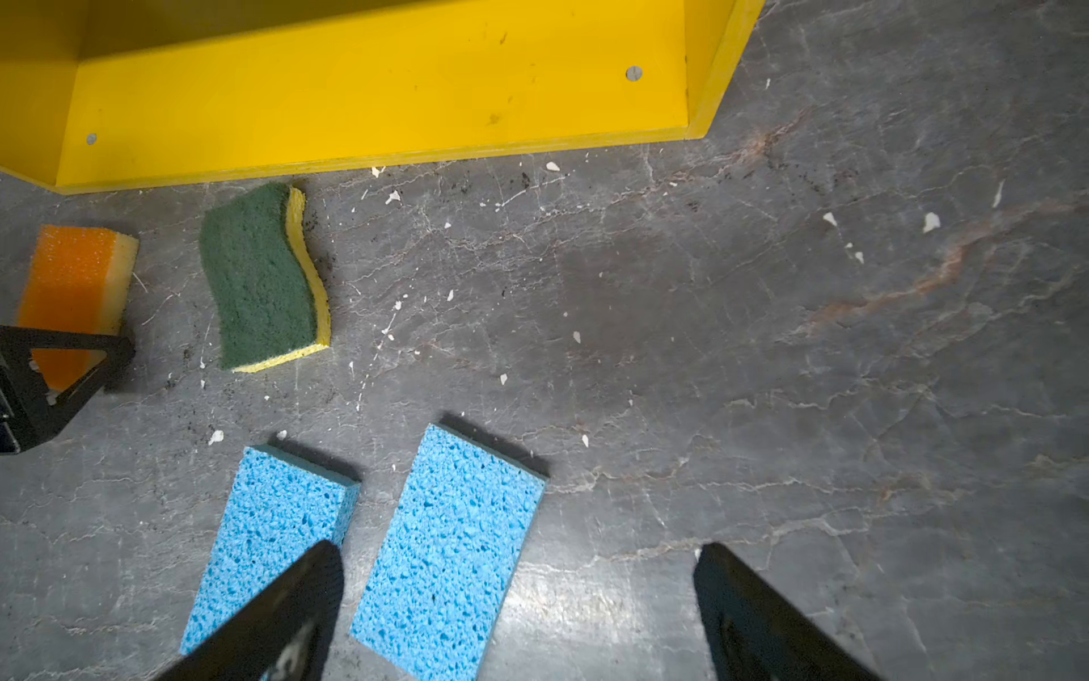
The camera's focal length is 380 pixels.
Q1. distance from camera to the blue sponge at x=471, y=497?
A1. 21.4 cm

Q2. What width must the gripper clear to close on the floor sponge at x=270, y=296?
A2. 7.0 cm

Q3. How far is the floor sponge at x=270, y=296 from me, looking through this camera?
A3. 24.4 cm

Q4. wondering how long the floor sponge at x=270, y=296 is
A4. 11.3 cm

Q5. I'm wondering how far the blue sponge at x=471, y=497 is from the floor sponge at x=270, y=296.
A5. 17.4 cm

